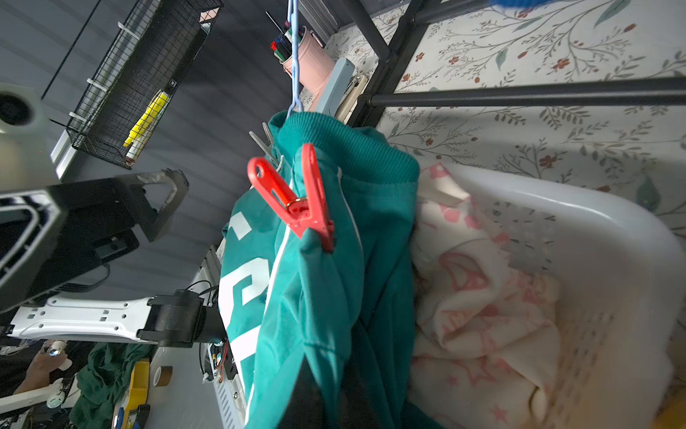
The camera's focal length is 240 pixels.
What is the depth value of the white basket seen at (556, 207)? A rough figure will do. -> Close to 145 mm.
Which sits closer to the camera, the surface at (492, 356) or the surface at (593, 139), in this frame? -> The surface at (492, 356) is closer.
From this vantage point, how far off is the cream-and-pink jacket seen at (482, 297)? A rough figure will do. -> Around 138 mm.
Distance of the surface at (205, 282) from the lens? A rough figure will do. -> The surface at (205, 282) sits about 676 mm away.
Estimate how far from the lens the surface at (570, 107) is. A rough figure will do. -> Its depth is about 243 mm.
From the camera's point of view, is the surface at (411, 32) more than 300 mm away? Answer yes or no. -> Yes
